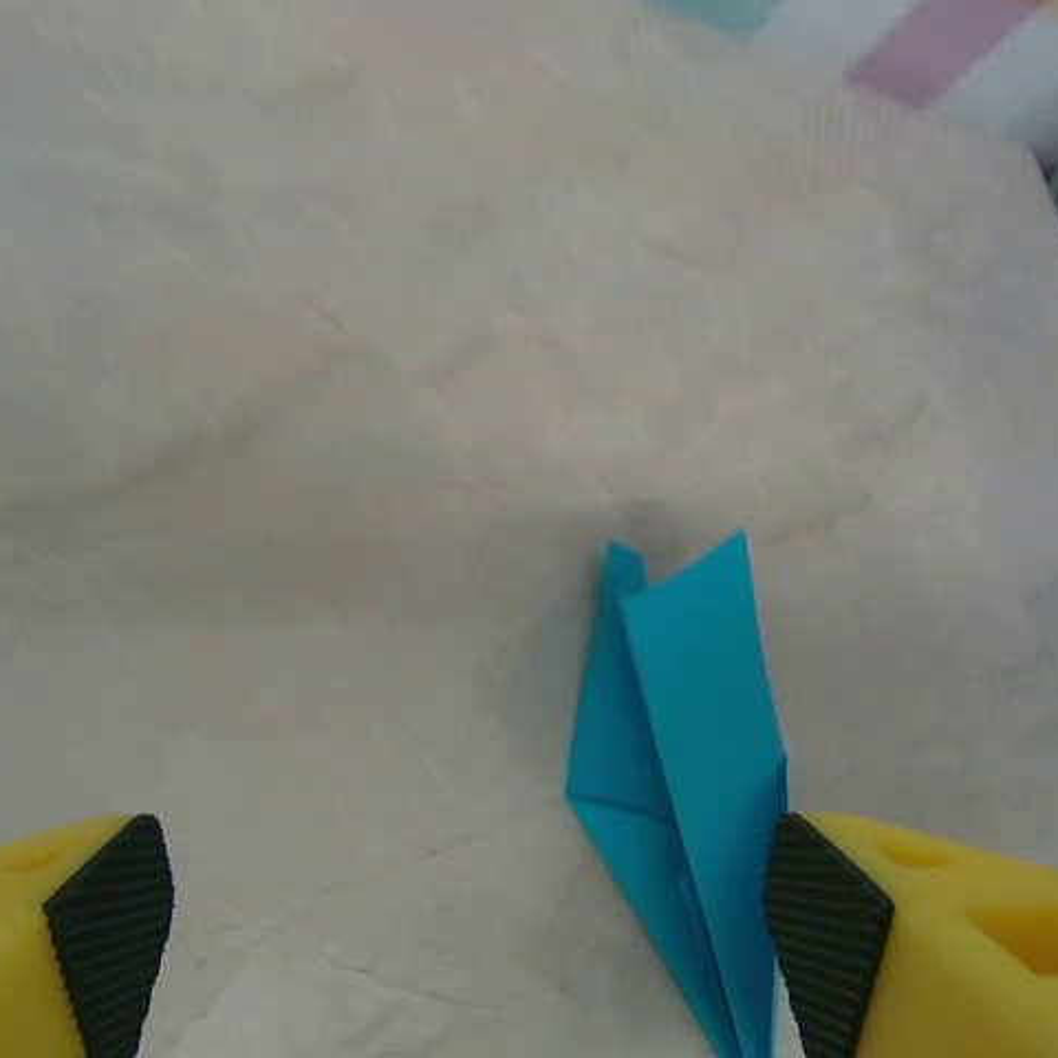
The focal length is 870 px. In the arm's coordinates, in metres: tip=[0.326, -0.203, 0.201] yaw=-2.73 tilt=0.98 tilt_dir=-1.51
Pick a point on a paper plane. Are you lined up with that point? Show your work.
Paper plane: pixel (688, 737)
Spot straight below the gripper: (168, 908)
Gap right in the image ≈ 0.169 m
Gap up in the image ≈ 0.057 m
Image right, in the arm's axes = (cos(yaw), sin(yaw)) = (cos(-2.73), sin(-2.73)) = (-0.916, -0.400)
Image up, in the arm's axes = (-sin(yaw), cos(yaw)) = (0.400, -0.916)
Move = gap right × image right + gap up × image up = 0.169 × (-0.916, -0.400) + 0.057 × (0.400, -0.916) = (-0.132, -0.120) m
Goal = tip + move = (0.326, -0.203) + (-0.132, -0.120) = (0.194, -0.323) m
Length of the move = √((-0.132)² + (-0.120)²) = 0.178 m
Lined up (within 0.02 m)? 0.178 ≥ 0.02, so no
